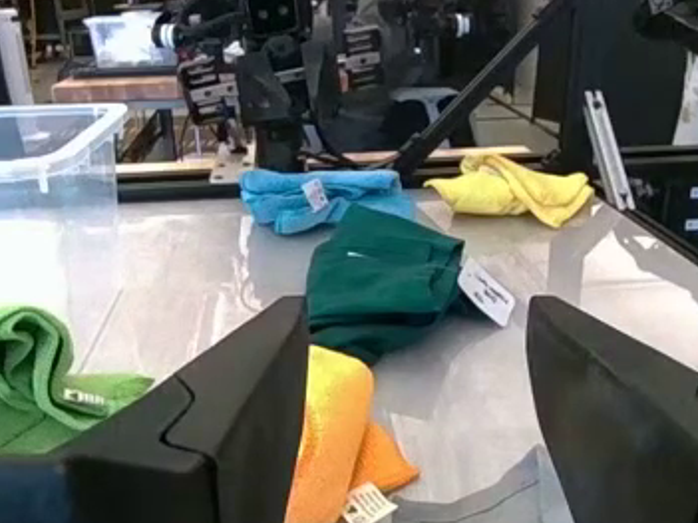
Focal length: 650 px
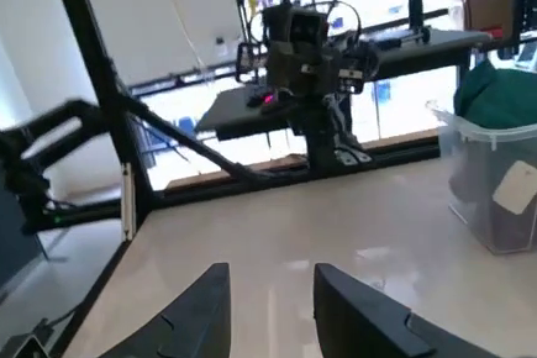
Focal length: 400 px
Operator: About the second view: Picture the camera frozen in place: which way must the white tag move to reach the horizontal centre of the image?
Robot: Left
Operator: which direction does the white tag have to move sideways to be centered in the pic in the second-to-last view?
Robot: Left
